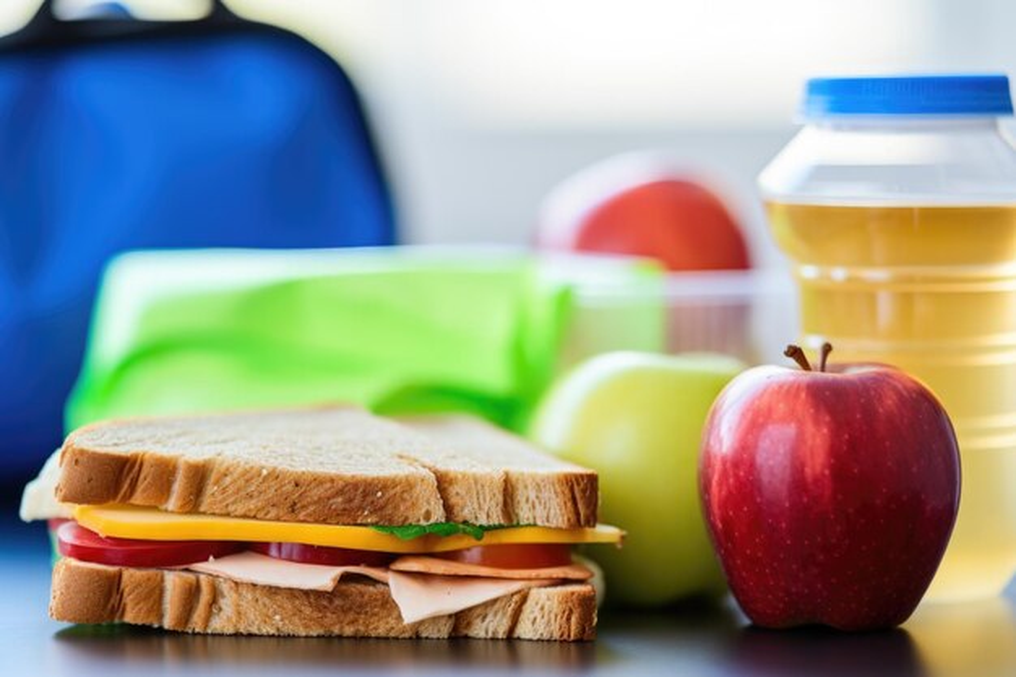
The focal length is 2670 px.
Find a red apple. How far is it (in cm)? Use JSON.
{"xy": [830, 492], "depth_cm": 66.2}
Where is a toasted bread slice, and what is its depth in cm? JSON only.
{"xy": [302, 606], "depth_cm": 67.5}
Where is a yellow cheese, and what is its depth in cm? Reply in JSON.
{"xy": [304, 530], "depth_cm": 67.1}
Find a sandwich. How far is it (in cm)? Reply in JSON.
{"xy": [320, 528], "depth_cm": 67.1}
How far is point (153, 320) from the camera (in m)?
0.825
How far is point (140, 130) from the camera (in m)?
0.961
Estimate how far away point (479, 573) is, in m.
0.677
